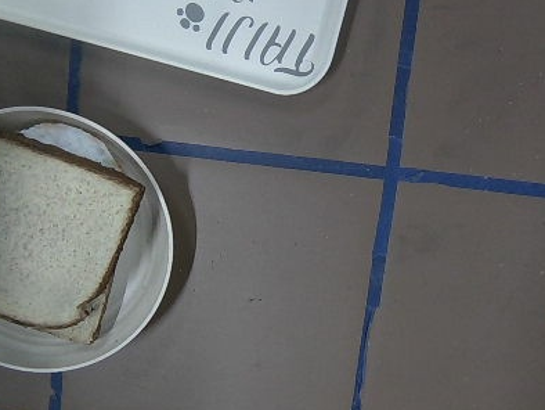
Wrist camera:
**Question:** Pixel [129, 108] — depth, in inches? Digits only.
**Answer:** 19

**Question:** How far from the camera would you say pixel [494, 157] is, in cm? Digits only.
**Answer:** 46

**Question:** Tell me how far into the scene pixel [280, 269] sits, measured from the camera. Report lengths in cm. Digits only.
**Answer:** 49

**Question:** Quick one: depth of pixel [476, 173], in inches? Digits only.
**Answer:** 18

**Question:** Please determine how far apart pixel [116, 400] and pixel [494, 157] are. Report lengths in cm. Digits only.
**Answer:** 35

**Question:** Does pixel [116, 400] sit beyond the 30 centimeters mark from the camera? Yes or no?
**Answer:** yes

